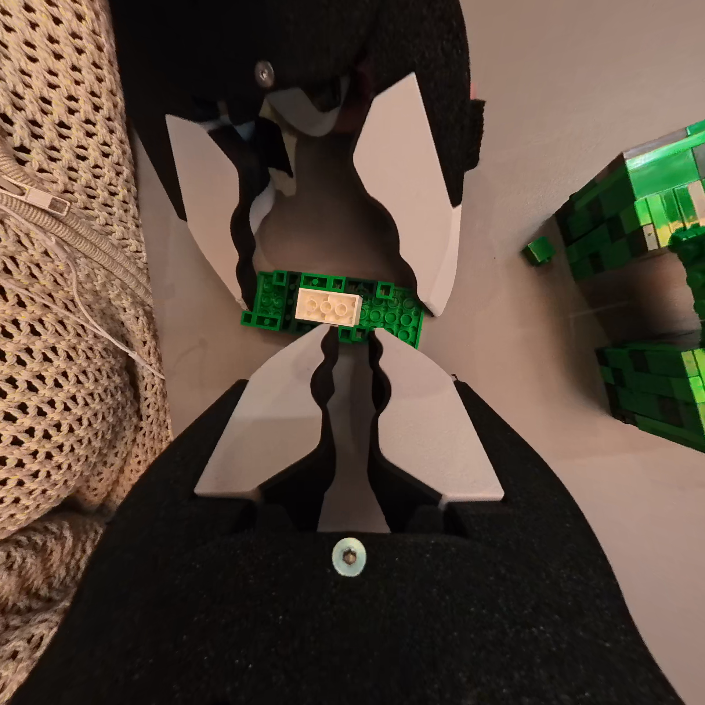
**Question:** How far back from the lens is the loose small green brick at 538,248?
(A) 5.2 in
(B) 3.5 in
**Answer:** A

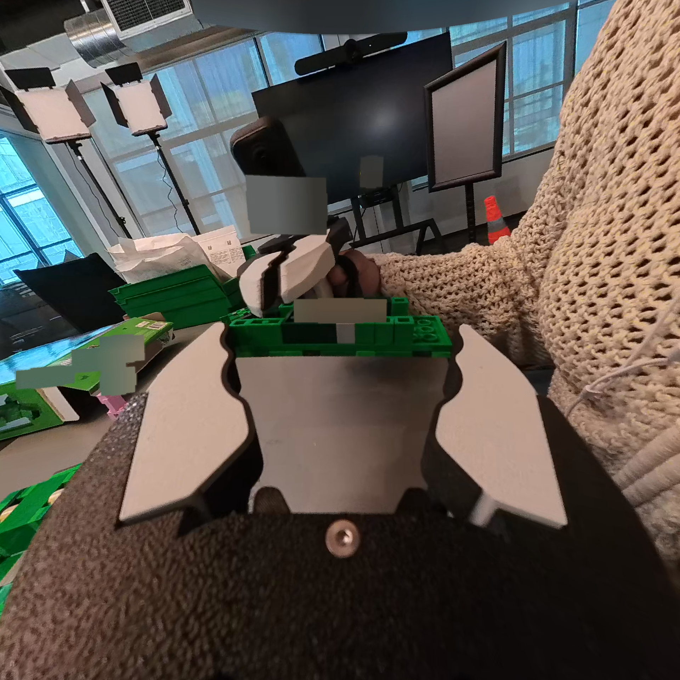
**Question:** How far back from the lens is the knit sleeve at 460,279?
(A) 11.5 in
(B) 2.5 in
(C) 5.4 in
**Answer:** A

